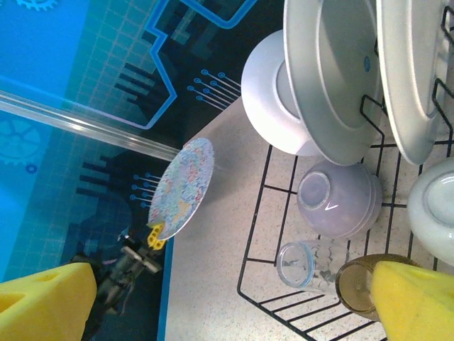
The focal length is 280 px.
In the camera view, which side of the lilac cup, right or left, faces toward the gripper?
left
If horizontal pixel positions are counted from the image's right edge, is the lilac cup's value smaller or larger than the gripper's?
smaller
